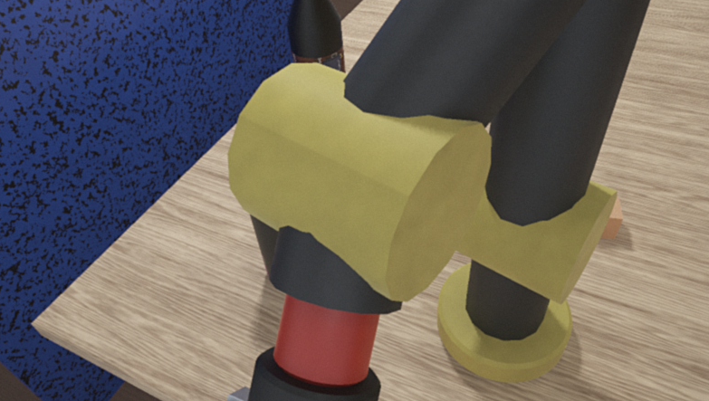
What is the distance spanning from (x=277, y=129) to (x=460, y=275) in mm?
372

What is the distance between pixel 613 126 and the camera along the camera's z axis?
813 millimetres

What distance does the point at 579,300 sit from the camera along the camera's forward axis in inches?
23.60

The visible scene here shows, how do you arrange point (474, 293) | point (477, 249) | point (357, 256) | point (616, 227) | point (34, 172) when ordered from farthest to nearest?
1. point (34, 172)
2. point (616, 227)
3. point (474, 293)
4. point (477, 249)
5. point (357, 256)

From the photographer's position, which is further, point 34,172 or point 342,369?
point 34,172

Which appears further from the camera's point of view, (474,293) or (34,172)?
(34,172)

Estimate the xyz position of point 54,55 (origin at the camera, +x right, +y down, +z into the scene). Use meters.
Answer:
(-0.499, -0.241, 0.866)

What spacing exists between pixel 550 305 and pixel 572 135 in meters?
0.266

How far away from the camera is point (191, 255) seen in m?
0.683

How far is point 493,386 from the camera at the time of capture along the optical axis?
1.755 feet

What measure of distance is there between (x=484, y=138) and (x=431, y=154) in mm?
57

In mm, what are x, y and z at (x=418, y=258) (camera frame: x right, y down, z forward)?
(34, 31, 279)

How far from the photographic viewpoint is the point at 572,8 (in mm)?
265

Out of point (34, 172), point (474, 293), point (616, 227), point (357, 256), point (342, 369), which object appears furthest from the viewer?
point (34, 172)

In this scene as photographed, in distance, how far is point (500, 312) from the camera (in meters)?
0.502

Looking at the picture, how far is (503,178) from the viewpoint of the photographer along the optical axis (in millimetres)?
398

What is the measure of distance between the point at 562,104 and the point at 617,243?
38.9 centimetres

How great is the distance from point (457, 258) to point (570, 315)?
0.148m

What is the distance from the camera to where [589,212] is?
0.398m

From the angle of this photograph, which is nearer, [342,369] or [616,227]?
[342,369]

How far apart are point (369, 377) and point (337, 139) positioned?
14.9 centimetres

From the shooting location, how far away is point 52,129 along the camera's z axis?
2.948 ft

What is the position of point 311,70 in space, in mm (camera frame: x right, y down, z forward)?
(-25, -75, 300)
